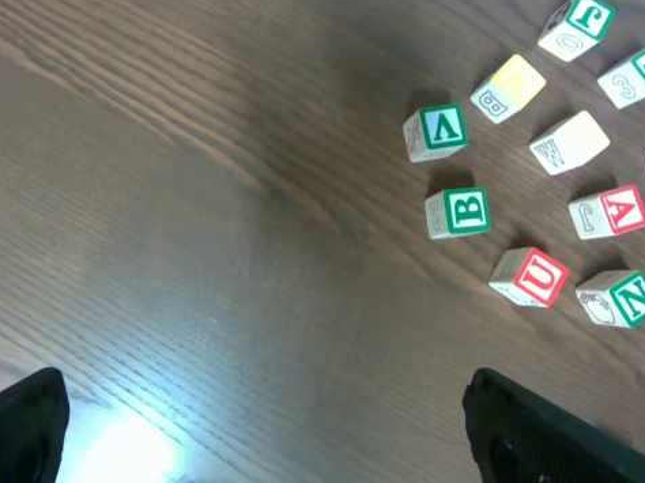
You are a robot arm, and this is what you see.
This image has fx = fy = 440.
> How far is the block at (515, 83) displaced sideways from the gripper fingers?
right 177 mm
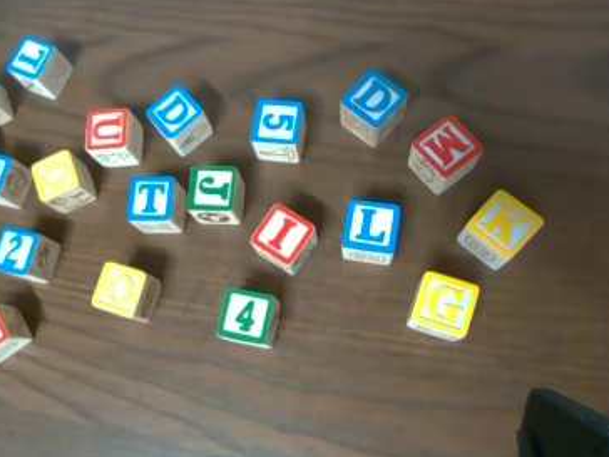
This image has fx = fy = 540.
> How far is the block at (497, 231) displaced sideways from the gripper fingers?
right 150 mm
